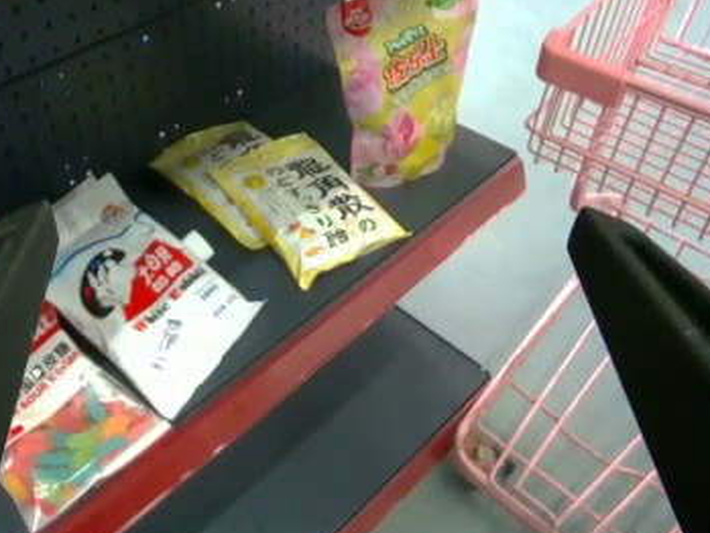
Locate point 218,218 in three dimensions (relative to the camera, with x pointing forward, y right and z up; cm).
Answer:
(64.6, -13.6, 4.6)

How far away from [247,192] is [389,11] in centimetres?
21.7

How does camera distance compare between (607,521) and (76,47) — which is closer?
(76,47)

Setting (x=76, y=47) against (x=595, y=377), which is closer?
(x=76, y=47)

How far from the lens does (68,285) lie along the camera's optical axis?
0.525m

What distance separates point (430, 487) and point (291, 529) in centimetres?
23.4

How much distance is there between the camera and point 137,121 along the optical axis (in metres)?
0.666

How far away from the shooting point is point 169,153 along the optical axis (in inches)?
27.69

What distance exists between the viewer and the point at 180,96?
2.270ft

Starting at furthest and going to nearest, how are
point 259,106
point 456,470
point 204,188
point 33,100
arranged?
point 456,470, point 259,106, point 204,188, point 33,100

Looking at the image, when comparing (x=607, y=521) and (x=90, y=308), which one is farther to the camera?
(x=607, y=521)

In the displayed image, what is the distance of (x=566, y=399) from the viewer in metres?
1.058

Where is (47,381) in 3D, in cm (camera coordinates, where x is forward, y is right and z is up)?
(47.5, -23.1, -8.7)

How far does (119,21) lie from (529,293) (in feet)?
2.765

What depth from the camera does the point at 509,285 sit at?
3.955 ft

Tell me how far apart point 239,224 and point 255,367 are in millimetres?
154

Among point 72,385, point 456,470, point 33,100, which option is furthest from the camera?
point 456,470

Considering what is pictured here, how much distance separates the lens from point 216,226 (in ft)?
2.115

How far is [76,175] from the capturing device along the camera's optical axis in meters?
0.640

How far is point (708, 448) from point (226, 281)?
529 millimetres

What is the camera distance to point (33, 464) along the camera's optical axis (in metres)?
0.451

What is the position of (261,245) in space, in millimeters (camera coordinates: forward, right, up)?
(629, -91, 20)

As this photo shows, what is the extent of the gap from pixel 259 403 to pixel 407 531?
1.529 ft
